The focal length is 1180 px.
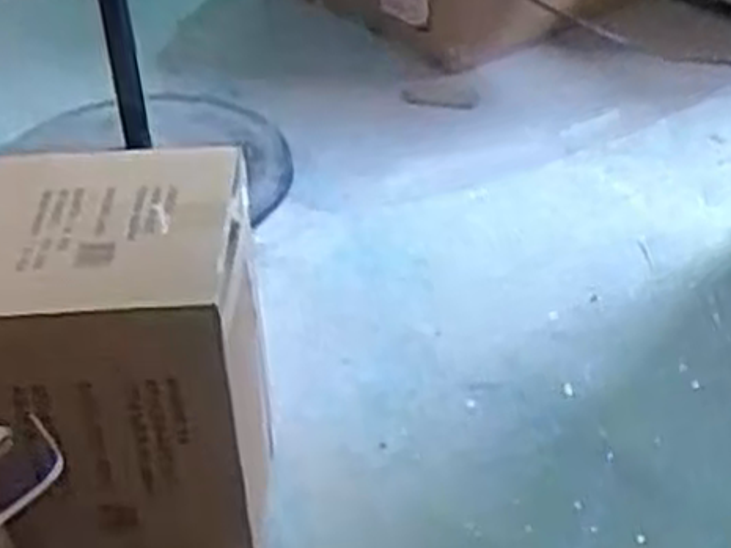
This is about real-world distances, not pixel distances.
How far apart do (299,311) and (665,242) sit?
0.48 m

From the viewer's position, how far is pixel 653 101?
173.1 cm

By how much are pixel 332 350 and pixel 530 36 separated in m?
0.78

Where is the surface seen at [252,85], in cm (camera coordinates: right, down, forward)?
(-17.1, -29.1, 184.5)

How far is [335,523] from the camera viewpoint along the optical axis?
1.16 metres

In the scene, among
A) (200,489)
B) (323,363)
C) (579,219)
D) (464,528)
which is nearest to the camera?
(200,489)

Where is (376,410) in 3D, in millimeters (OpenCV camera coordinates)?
(14, 146, 1265)

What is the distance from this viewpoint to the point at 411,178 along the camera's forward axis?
167.2 centimetres

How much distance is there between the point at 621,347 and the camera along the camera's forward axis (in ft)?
4.36

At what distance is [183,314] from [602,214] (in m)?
0.73

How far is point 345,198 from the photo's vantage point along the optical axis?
5.231 feet

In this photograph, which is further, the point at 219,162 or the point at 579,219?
the point at 579,219

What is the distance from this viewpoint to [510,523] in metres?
1.14

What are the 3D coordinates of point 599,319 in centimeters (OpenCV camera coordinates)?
(27.8, 5.4, 137.2)

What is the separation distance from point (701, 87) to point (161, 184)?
3.355 ft

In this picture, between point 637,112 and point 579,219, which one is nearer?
point 579,219

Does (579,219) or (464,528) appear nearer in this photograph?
(464,528)

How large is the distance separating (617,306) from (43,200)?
0.67m

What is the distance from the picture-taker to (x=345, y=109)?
5.910ft

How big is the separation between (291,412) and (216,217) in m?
0.31

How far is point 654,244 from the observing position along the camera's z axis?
1.48m

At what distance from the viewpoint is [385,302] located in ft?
4.54

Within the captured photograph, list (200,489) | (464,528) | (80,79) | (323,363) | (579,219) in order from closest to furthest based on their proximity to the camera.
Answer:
(200,489)
(464,528)
(323,363)
(579,219)
(80,79)
